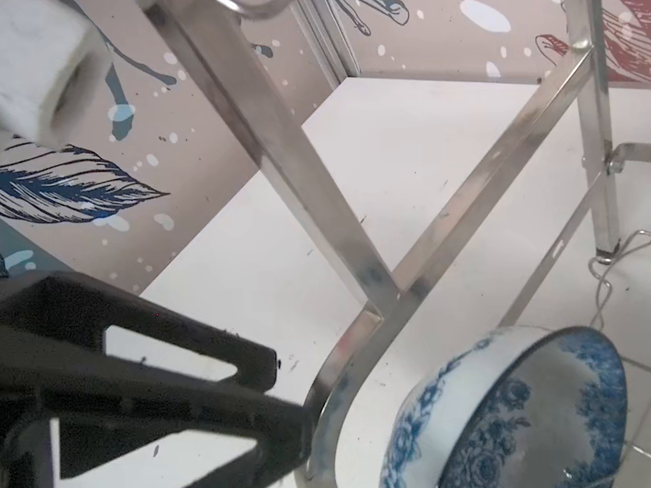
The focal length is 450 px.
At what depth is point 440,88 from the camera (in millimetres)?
542

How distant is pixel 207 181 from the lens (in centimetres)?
67.5

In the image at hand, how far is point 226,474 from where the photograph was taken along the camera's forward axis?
119 mm

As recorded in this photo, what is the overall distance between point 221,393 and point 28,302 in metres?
0.07

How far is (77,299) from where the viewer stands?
164mm

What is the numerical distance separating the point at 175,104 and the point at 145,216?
0.14 m

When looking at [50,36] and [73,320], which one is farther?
[73,320]

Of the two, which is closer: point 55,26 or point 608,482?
point 55,26

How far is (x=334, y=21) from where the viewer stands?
2.249 feet

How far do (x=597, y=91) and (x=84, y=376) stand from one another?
240 millimetres

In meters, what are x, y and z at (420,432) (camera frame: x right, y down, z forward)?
(0.029, 0.054, 0.129)

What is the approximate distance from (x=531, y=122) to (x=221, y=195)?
55.2 centimetres

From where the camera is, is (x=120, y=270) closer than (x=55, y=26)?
No

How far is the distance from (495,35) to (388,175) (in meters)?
0.20

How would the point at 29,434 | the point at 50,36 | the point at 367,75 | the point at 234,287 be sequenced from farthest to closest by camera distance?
the point at 367,75 → the point at 234,287 → the point at 50,36 → the point at 29,434

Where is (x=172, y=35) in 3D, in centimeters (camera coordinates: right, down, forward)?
(-3.6, -4.8, 12.2)

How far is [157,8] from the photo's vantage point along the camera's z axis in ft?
0.39

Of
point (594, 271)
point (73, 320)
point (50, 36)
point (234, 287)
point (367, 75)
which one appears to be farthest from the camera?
point (367, 75)

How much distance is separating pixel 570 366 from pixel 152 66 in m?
0.59

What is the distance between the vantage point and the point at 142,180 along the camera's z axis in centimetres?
62.7

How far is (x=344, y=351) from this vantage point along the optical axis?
16.0cm

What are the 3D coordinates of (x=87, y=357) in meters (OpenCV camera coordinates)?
(-0.052, 0.024, 0.108)

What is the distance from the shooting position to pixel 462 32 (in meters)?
0.54
